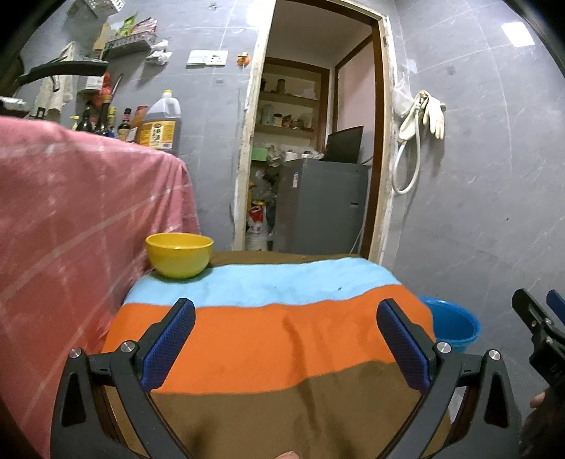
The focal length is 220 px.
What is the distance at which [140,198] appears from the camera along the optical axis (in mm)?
346

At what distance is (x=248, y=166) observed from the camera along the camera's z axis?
0.859 m

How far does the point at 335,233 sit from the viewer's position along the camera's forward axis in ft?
4.629

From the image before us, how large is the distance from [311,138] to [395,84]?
1.355 metres

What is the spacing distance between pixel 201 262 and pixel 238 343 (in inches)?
7.58

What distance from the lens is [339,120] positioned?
1.826 meters

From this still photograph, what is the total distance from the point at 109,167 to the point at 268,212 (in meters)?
1.666

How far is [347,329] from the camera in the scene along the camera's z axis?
0.264 meters

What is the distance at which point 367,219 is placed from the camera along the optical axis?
1.141 meters

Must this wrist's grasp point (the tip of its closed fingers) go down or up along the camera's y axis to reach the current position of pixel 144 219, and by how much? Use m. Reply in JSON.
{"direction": "up", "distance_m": 0.073}

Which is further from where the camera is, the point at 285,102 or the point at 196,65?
the point at 285,102

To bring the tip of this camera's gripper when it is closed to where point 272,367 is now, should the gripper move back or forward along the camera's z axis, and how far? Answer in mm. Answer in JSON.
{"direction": "forward", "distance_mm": 71}

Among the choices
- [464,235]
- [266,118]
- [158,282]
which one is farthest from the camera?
[266,118]

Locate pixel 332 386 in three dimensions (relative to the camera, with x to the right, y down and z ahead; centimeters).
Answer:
(4.8, 14.7, 17.5)

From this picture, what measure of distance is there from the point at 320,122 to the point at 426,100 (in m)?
1.453

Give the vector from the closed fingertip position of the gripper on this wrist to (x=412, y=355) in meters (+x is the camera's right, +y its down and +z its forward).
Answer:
(0.052, 0.012, -0.065)

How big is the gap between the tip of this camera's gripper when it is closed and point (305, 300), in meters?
0.236

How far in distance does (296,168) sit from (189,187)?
2.695ft

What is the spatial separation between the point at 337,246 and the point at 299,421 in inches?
53.13

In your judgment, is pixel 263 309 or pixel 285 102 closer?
pixel 263 309

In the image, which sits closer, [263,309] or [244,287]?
[263,309]

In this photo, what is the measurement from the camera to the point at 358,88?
142.4 cm

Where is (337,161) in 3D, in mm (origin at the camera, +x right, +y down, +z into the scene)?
(416, -593, 1560)

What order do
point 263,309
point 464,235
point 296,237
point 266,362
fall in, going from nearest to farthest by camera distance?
point 266,362 → point 263,309 → point 464,235 → point 296,237

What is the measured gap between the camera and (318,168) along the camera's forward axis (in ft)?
4.157

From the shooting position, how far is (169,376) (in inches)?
6.56

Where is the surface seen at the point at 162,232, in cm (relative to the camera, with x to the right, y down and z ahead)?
(-30.9, -1.5, 49.1)
